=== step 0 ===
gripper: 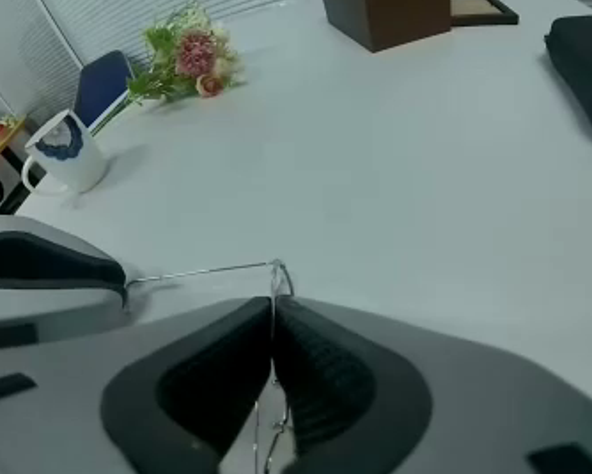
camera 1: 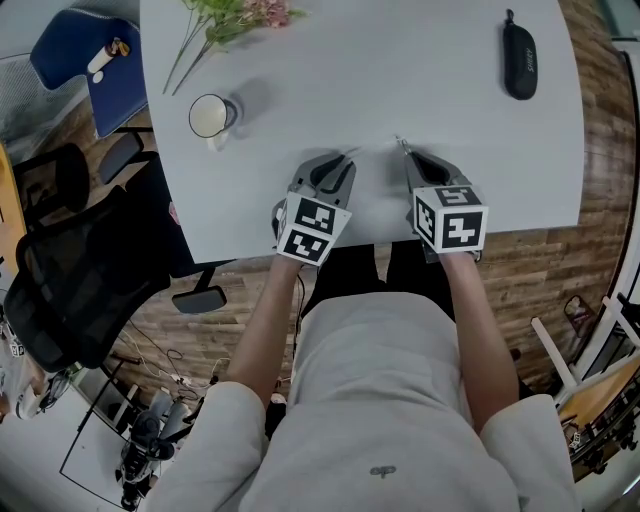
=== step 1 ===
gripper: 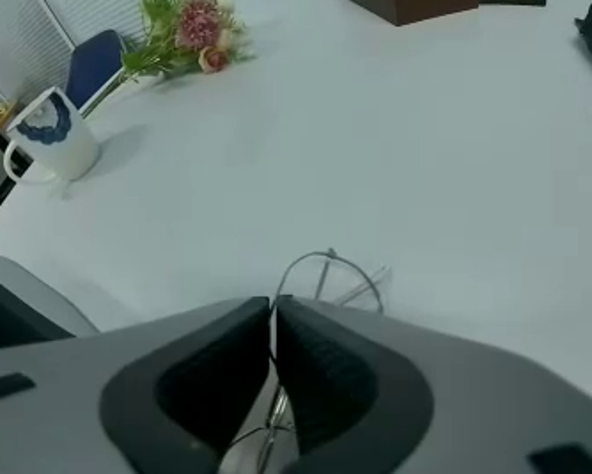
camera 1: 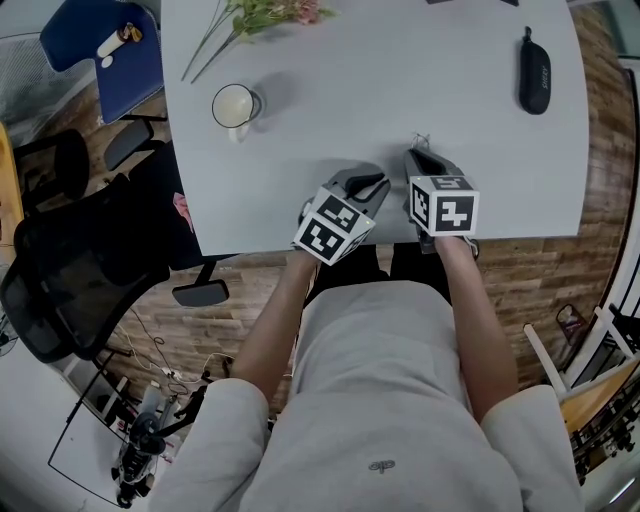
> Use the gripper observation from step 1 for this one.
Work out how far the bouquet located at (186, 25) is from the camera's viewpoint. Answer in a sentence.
Looking through the camera, the bouquet located at (186, 25) is about 23.0 cm away.
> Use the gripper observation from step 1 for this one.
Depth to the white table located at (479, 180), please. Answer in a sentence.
The white table located at (479, 180) lies at roughly 13.9 cm from the camera.
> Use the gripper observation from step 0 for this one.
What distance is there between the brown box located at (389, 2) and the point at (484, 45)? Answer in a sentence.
The 3D distance between the brown box located at (389, 2) and the point at (484, 45) comes to 13.0 cm.
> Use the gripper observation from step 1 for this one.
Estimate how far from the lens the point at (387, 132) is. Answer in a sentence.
The point at (387, 132) lies at roughly 17.2 cm from the camera.
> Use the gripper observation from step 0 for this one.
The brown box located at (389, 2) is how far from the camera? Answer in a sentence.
The brown box located at (389, 2) appears at a camera distance of 23.3 cm.
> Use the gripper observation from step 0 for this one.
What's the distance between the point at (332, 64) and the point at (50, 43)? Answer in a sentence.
In the real scene, the point at (332, 64) and the point at (50, 43) are separated by 140.0 cm, point to point.
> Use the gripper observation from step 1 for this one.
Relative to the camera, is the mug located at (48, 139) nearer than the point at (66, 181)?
yes
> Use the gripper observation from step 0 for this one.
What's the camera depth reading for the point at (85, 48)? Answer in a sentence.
The range from the camera to the point at (85, 48) is 74.3 cm.
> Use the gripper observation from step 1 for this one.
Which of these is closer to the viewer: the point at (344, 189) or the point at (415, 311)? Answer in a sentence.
From the camera's viewpoint, the closer of the point at (344, 189) and the point at (415, 311) is the point at (415, 311).
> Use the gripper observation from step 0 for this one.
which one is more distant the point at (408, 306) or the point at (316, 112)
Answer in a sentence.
Comparing the point at (408, 306) with the point at (316, 112), the object at greater depth is the point at (316, 112).
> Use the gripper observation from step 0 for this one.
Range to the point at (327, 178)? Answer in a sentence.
The camera depth at the point at (327, 178) is 19.9 cm.
